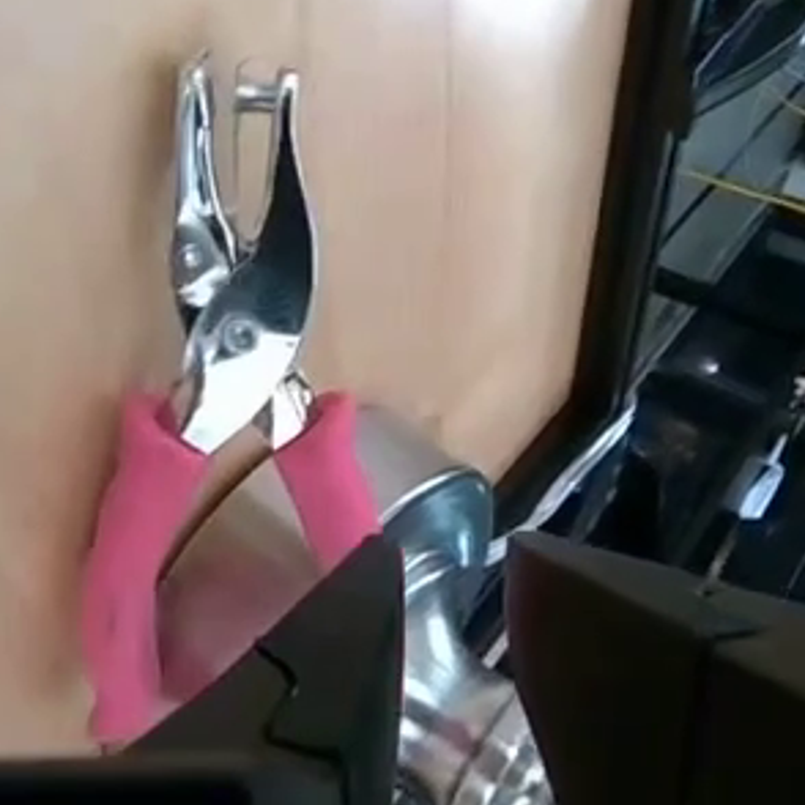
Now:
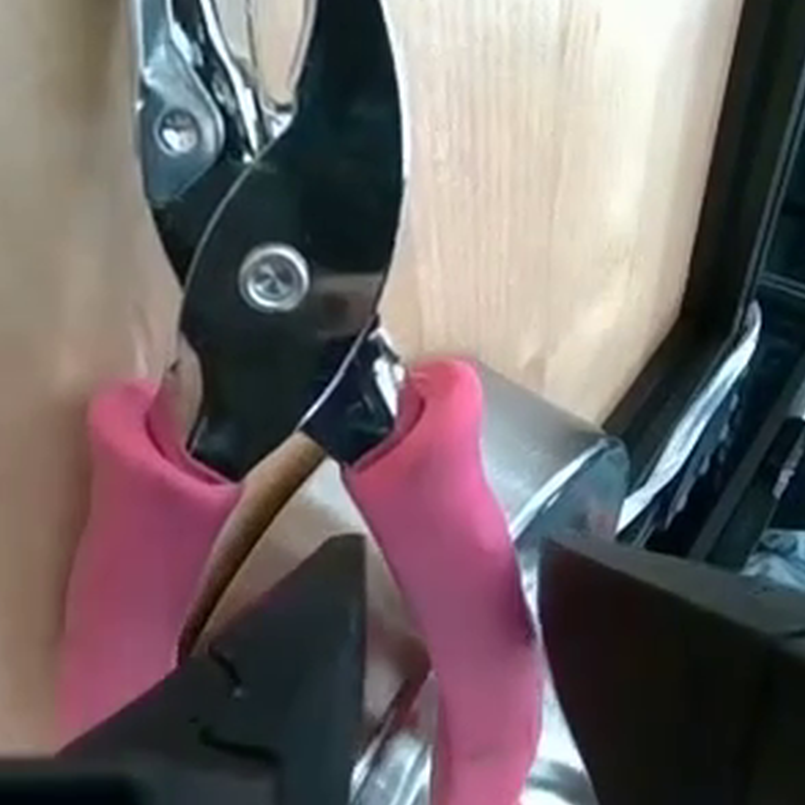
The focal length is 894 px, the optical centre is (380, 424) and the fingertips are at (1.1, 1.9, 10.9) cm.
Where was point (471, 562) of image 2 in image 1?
[348, 524]
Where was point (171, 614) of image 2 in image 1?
[160, 537]
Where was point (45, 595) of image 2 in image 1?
[80, 523]
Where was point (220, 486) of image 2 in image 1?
[200, 455]
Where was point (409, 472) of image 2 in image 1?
[308, 451]
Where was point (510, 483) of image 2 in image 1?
[382, 476]
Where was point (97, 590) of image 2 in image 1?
[118, 516]
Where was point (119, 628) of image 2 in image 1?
[127, 543]
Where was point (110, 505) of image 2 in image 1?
[131, 461]
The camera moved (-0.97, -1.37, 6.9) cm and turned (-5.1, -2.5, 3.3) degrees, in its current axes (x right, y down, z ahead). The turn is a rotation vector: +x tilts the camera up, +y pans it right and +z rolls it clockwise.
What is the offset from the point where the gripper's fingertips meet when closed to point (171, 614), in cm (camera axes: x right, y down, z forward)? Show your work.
Same point in image 1: (160, 537)
Lens distortion: small
Without the rotation = (160, 537) rotated by (5.1, 2.5, -3.3) degrees = (207, 467)
Disparity in y = 467 − 614 = -147 px
Pixels from centre = 467 − 424 = 43 px
Depth = (focal length × move down − pixels from centre × move ahead) / disparity = (894 × (-1.37) − 43 × 6.9) / (-147) = (-1224.78 − 296.7) / (-147) = -1521.48 / (-147) = 10.4 cm
Right of the camera = (x − centre x) × depth / focal length = (171 − 380) × 10.4 / 894 = -2.4 cm
Down from the camera = (y − centre y) × depth / focal length = (614 − 424) × 10.4 / 894 = 2.2 cm
From the fingertips = (right, down, depth) − fingertips = (-2.4, 2.2, 10.4) − (1.1, 1.9, 10.9) = (-3.5, 0.3, -0.5) cm
Between the fingers? maybe
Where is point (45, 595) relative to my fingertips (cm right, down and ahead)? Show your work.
Same point in image 1: (80, 523)
Lens distortion: small
Without the rotation = (80, 523) rotated by (5.1, 2.5, -3.3) degrees = (128, 458)
Disparity in y = 458 − 595 = -137 px
Pixels from centre = 458 − 424 = 34 px
Depth = (focal length × move down − pixels from centre × move ahead) / disparity = (894 × (-1.37) − 34 × 6.9) / (-137) = (-1224.78 − 234.6) / (-137) = -1459.38 / (-137) = 10.7 cm
Right of the camera = (x − centre x) × depth / focal length = (45 − 380) × 10.7 / 894 = -4.0 cm
Down from the camera = (y − centre y) × depth / focal length = (595 − 424) × 10.7 / 894 = 2.0 cm
From the fingertips = (right, down, depth) − fingertips = (-4.0, 2.0, 10.7) − (1.1, 1.9, 10.9) = (-5.1, 0.1, -0.2) cm
Between the fingers? no
